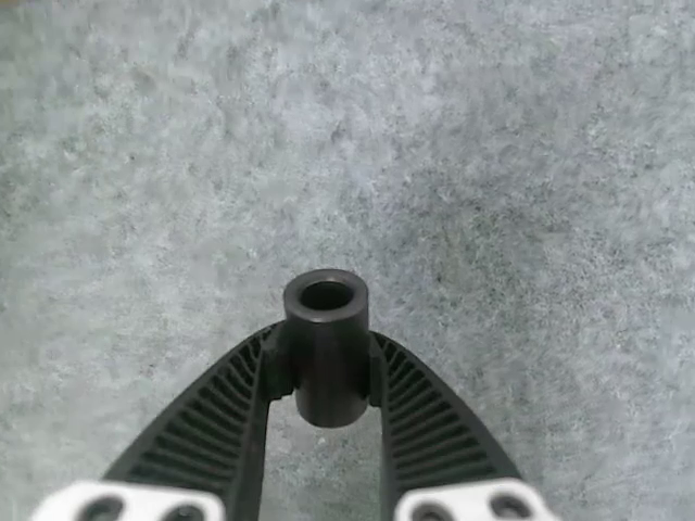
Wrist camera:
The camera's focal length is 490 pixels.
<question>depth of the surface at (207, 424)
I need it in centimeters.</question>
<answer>9.2</answer>
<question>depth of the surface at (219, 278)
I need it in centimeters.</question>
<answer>22.3</answer>
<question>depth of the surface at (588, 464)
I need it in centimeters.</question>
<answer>21.4</answer>
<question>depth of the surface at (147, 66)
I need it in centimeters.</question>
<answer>23.6</answer>
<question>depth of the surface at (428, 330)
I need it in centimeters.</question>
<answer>22.1</answer>
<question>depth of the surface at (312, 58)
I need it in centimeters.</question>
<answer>23.7</answer>
